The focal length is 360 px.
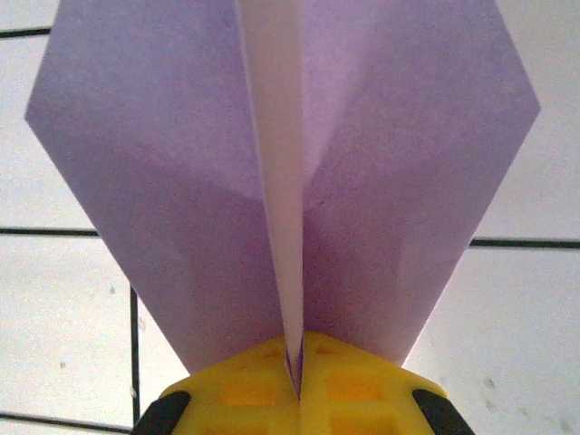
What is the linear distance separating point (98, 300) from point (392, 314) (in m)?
0.15

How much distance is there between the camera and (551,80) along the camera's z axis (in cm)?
13.8

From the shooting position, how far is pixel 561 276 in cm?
14.1

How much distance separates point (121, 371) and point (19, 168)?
4.58 inches

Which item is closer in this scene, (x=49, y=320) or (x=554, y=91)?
(x=554, y=91)

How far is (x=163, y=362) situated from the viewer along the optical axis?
173mm

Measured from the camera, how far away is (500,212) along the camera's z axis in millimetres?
144

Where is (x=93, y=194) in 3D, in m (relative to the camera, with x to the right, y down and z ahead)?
(-0.036, -0.005, 0.064)

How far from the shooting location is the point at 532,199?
14.2cm

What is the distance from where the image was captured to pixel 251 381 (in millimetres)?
71

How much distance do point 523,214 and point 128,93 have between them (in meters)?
0.15

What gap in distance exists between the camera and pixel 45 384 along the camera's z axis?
18.6cm

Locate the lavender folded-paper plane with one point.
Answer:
(399,181)

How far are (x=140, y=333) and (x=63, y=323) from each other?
0.142 feet

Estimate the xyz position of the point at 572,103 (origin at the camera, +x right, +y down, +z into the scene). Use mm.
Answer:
(110, -46, 138)

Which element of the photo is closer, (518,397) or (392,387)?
(392,387)

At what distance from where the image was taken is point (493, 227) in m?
0.14

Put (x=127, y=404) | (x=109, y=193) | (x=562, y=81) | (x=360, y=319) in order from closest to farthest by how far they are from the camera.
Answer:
(x=109, y=193) < (x=360, y=319) < (x=562, y=81) < (x=127, y=404)
